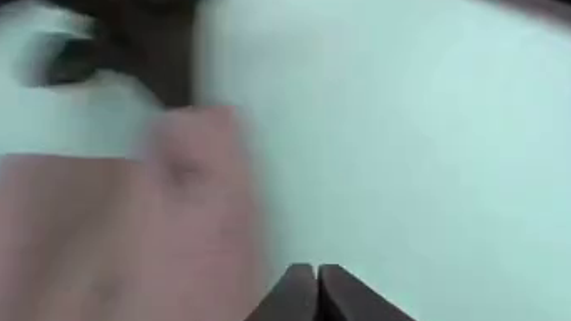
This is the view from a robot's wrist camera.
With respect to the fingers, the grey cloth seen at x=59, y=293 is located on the left.
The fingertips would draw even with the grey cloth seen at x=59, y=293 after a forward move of 0.141 m.
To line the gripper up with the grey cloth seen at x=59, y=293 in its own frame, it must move 0.083 m down.
